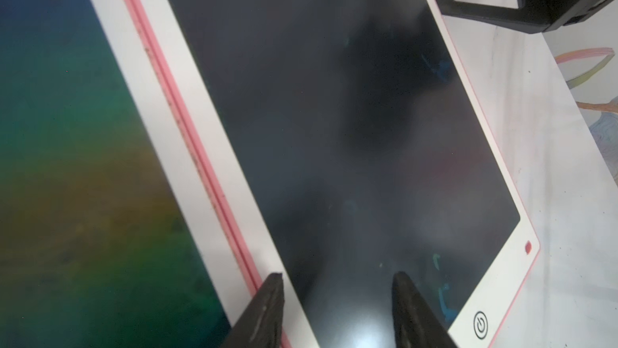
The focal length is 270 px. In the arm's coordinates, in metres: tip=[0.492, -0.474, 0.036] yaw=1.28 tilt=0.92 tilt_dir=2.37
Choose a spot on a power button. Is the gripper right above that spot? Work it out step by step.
Power button: pixel (480, 325)
Going straight down, the gripper lands at: (319, 282)
Offset right in the picture ~ 0.109 m
Offset up in the picture ~ -0.031 m
Picture right, in the arm's axes = (cos(yaw), sin(yaw)) = (cos(1.28), sin(1.28)) = (0.287, 0.958)
Picture up, in the arm's axes = (-sin(yaw), cos(yaw)) = (-0.958, 0.287)
Move = offset right * picture right + offset up * picture up = 0.109 * (0.287, 0.958) + (-0.031) * (-0.958, 0.287) = (0.061, 0.096) m
Goal = tip + move = (0.492, -0.474) + (0.061, 0.096) = (0.553, -0.378) m
Length of the move = sqrt(0.061**2 + 0.096**2) = 0.114 m
Lined up (within 0.02 m)? 0.114 >= 0.02, so no
